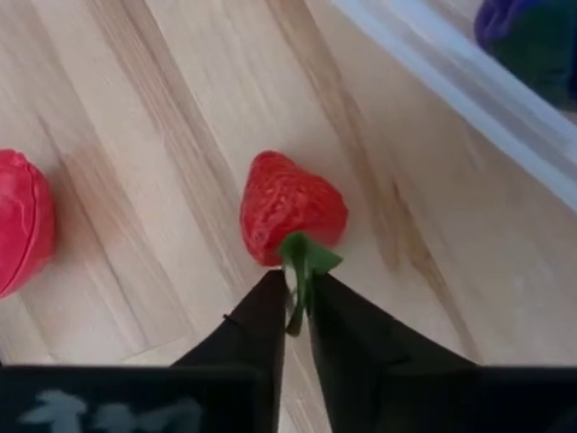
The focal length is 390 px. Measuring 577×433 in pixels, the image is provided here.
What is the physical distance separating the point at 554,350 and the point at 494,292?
22mm

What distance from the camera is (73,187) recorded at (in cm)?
16.0

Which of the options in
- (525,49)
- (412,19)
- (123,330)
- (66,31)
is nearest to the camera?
(525,49)

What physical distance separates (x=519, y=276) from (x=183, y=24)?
0.129 metres

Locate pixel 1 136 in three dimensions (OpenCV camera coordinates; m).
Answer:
(-0.133, -0.037, 0.169)

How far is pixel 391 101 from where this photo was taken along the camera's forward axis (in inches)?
4.45

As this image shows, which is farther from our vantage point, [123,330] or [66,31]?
[123,330]

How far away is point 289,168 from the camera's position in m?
0.117

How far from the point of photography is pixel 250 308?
7.8cm

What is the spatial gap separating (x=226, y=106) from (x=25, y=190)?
83 millimetres

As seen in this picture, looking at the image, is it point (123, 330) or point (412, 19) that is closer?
point (412, 19)

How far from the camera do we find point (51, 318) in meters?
0.182

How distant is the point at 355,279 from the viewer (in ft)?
0.417

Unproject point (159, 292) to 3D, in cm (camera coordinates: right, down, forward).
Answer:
(-5.3, 3.1, 15.5)

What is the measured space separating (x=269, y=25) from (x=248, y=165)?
0.044 meters

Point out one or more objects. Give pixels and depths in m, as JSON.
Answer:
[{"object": "red toy strawberry", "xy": [290, 207], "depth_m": 0.108}]

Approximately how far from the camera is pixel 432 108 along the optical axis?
0.361 feet

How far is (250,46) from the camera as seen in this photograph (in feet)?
0.403
